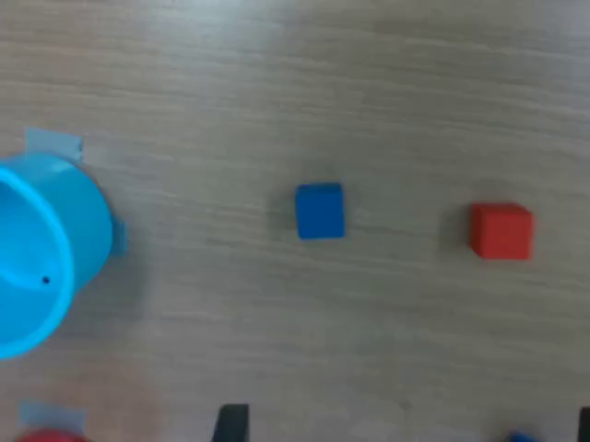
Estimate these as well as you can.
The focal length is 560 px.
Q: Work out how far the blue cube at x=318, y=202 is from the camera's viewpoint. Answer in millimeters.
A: Estimated at 298 millimeters.
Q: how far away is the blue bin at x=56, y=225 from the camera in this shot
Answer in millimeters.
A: Around 257 millimeters.
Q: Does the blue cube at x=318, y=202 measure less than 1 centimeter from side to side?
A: No.
